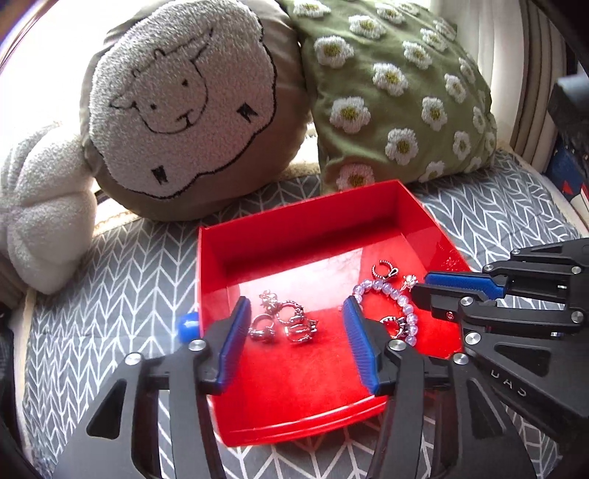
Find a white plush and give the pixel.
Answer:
(40, 206)

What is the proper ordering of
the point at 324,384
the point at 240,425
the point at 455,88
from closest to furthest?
the point at 240,425, the point at 324,384, the point at 455,88

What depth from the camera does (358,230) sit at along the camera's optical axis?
24.1 cm

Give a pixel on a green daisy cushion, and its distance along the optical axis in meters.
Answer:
(398,84), 0.196 meters

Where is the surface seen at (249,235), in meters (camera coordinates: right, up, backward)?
(-0.042, 0.009, -0.213)

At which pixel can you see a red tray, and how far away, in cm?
(294, 221), 21.6 cm

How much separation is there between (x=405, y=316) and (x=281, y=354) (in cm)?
11.1

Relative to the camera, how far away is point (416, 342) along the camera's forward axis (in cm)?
15.6

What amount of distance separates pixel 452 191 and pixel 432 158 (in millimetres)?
63

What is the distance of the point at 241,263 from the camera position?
0.759ft

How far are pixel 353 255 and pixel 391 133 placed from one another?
0.15 meters

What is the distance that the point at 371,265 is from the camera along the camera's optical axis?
21.4cm

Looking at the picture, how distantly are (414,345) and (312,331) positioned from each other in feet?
0.29

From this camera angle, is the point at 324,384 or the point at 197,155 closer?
the point at 324,384

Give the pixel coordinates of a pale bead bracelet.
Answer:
[390,294]

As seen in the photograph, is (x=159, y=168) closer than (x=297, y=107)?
Yes

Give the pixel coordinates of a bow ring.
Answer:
(385, 269)

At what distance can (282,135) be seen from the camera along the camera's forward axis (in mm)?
260

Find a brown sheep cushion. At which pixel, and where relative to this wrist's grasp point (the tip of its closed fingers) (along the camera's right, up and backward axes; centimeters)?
(183, 103), offset (-11.3, 18.1, -5.1)

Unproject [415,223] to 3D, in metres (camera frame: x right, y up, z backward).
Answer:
(0.122, 0.022, -0.203)

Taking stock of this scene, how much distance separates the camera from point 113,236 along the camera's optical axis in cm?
30.1

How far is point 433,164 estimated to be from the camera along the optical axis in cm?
24.5

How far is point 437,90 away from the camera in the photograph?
20.1 centimetres
